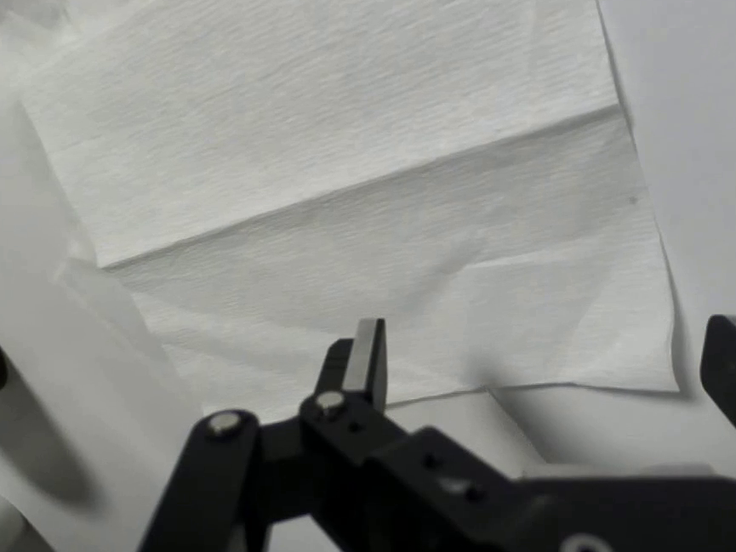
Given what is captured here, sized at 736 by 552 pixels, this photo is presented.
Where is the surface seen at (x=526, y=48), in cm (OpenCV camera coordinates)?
(4.0, -5.7, 14.3)

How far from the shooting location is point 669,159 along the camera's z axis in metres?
0.14

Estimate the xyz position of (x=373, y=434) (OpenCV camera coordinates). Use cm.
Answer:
(0.1, 2.8, 10.5)

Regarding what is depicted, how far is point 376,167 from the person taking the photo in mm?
178

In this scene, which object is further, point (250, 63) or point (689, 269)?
point (250, 63)

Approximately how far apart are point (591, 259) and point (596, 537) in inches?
4.21

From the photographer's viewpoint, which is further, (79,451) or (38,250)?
(79,451)

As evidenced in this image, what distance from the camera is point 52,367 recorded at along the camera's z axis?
33.7cm

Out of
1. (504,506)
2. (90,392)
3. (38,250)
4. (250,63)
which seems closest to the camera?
(504,506)

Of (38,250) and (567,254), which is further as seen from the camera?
(38,250)

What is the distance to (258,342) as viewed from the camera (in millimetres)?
241

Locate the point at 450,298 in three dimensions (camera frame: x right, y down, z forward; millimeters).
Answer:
(28, 7, 192)

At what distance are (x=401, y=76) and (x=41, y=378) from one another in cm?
29.0

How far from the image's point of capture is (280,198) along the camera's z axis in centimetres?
19.7

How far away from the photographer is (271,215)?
20.2 centimetres

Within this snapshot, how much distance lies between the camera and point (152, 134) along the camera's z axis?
0.21m

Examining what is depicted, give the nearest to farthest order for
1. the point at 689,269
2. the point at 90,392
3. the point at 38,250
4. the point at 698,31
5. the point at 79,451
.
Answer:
the point at 698,31, the point at 689,269, the point at 38,250, the point at 90,392, the point at 79,451

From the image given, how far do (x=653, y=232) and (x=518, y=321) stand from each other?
0.05 m

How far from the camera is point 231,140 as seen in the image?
0.635ft

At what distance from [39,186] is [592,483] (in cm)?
25.3

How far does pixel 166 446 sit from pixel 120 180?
162mm

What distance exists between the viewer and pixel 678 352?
0.547 ft

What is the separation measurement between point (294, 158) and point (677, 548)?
0.15 metres
